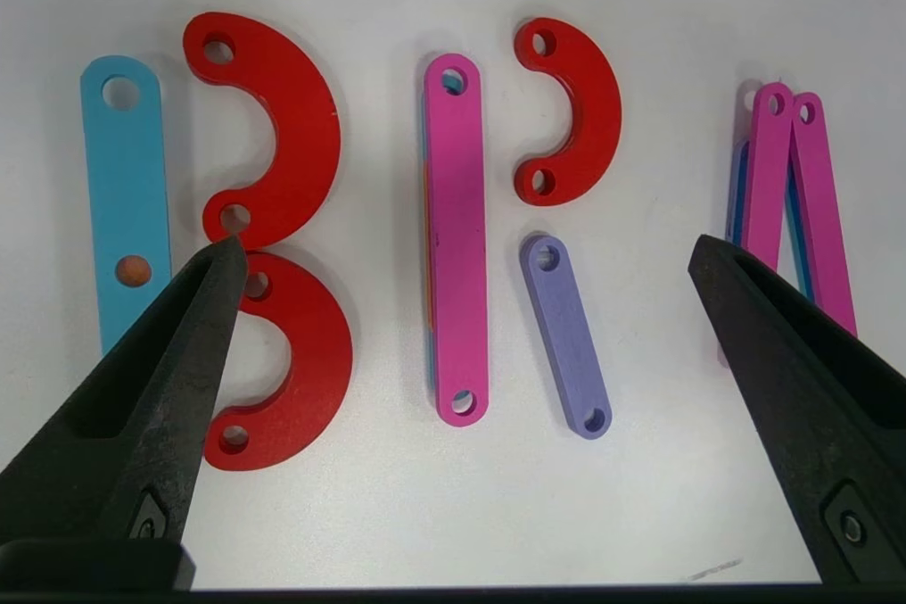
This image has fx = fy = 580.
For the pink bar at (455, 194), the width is 21 millimeters.
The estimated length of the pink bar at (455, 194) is 132 millimeters.
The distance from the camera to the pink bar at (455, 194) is 203 millimeters.
